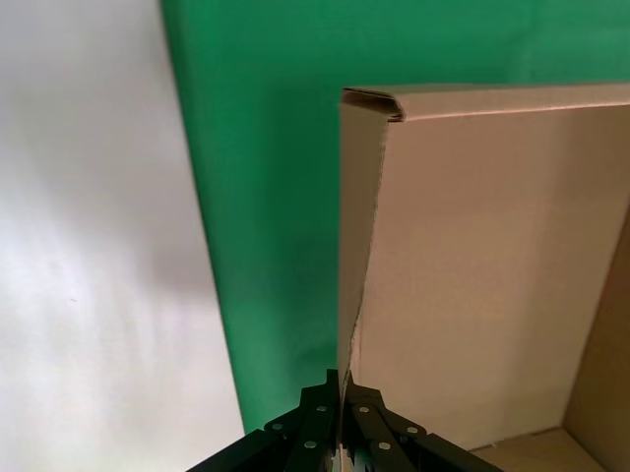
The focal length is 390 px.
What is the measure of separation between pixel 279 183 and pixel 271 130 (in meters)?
0.033

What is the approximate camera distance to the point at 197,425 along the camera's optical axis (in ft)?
0.869

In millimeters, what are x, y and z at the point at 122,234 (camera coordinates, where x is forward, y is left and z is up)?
(217, 110, 2)

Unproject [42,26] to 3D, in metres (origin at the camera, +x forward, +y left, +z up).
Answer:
(0.180, 0.130, 0.101)

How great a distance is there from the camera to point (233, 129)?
0.735 feet

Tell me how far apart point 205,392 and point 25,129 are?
0.188 metres

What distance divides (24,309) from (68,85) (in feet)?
0.390

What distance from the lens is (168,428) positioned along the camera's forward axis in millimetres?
255

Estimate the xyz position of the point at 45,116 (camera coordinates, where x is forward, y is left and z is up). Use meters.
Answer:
(0.189, 0.134, 0.060)

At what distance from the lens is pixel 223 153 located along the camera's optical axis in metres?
0.226

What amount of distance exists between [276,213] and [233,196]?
1.16 inches

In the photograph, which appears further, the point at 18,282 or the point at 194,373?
the point at 194,373

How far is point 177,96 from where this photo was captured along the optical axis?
21.4 cm

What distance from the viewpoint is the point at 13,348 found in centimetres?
20.4

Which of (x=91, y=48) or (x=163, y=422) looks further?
(x=163, y=422)

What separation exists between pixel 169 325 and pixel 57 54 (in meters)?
0.158

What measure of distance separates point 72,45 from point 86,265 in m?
0.112

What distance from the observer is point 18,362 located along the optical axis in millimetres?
206

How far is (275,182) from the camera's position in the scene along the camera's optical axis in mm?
242

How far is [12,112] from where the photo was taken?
0.598ft

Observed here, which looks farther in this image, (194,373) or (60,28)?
(194,373)
